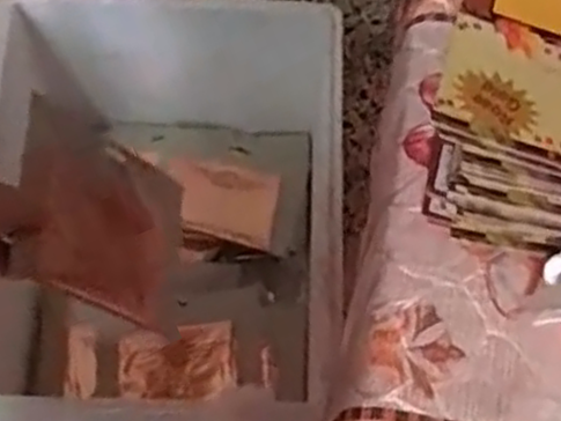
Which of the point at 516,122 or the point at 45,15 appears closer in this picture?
the point at 516,122

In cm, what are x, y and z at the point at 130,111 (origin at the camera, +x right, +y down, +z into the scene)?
(-18.2, -12.0, 105.1)

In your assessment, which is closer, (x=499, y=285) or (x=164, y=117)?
(x=499, y=285)

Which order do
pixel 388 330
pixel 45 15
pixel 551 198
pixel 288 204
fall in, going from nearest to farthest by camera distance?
pixel 551 198
pixel 388 330
pixel 45 15
pixel 288 204

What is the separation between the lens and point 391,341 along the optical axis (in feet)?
1.07

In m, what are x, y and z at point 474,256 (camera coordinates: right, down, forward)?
(0.080, 0.019, 0.343)

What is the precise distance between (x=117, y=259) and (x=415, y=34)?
14.59 inches

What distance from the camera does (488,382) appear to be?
0.32m

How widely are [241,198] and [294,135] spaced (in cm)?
13.8

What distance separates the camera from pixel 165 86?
0.99 meters

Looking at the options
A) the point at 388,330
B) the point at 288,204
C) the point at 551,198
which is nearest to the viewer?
the point at 551,198

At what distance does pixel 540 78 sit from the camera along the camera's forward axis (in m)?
0.31

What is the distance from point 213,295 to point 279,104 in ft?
0.79

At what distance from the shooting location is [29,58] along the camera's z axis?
925 millimetres

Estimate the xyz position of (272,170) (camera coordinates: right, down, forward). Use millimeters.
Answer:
(-10, -51, 1088)

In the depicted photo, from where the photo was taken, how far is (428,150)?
1.201 feet

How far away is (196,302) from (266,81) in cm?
26.9

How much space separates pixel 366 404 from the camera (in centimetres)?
32.1

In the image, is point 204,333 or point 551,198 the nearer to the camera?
point 551,198

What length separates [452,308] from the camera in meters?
0.33

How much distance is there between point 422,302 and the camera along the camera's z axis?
0.33 meters

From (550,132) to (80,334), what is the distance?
0.77 metres

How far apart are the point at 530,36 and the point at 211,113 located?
758mm
